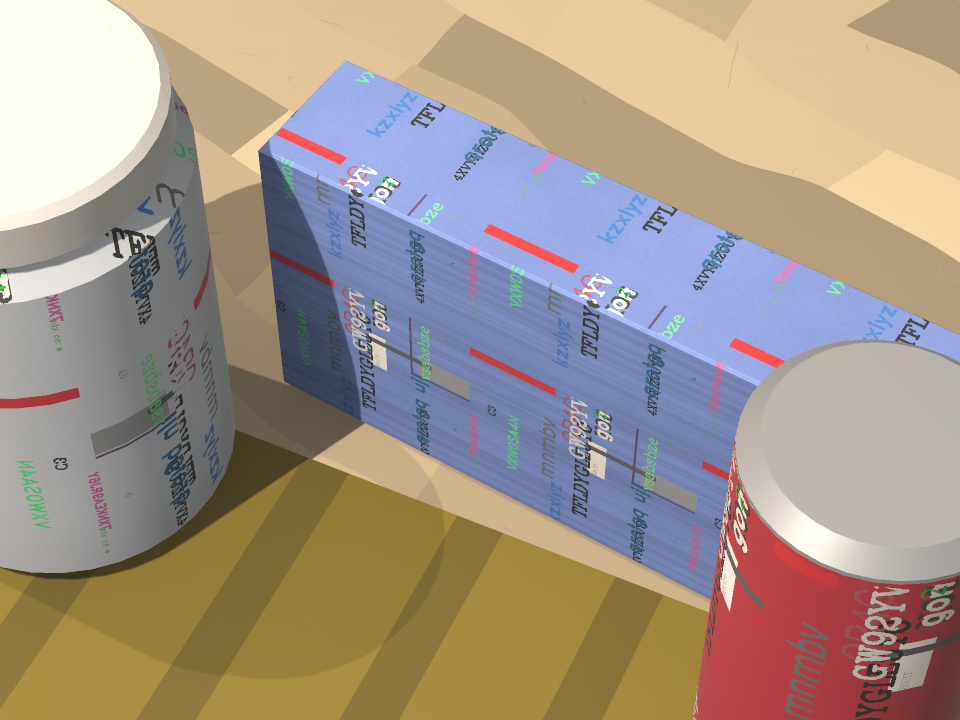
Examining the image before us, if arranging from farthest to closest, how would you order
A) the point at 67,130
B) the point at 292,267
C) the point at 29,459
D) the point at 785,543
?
the point at 292,267 > the point at 29,459 > the point at 67,130 > the point at 785,543

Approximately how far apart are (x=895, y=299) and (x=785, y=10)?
0.12m

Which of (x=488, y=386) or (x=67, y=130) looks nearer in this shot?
(x=67, y=130)

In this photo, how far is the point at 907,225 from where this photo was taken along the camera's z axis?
1.967 feet

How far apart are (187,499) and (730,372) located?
0.14 metres

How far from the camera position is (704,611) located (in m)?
0.52

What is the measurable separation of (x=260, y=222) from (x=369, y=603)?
12.8cm

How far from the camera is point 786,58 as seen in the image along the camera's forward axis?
0.64m

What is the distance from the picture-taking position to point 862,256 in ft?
1.94

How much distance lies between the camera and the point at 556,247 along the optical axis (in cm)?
47.8

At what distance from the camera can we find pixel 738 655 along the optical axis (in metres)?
0.41

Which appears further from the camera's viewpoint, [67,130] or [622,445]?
[622,445]

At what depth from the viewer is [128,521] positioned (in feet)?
1.68

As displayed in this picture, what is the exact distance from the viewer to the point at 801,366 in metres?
0.40

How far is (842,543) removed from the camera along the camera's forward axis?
37.2 centimetres

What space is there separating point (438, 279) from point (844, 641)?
0.14 meters

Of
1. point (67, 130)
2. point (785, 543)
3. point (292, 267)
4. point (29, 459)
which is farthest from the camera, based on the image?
point (292, 267)

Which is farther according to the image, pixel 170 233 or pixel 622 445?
pixel 622 445

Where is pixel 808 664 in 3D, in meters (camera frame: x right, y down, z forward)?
(0.060, 0.055, 0.398)

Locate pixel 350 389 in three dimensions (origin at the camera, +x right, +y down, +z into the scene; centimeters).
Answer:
(-3.2, 0.7, 54.8)

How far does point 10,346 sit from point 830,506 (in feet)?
0.58

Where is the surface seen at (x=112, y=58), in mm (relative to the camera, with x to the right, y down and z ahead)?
(-77, -63, 460)

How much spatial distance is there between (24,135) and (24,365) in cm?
4.9
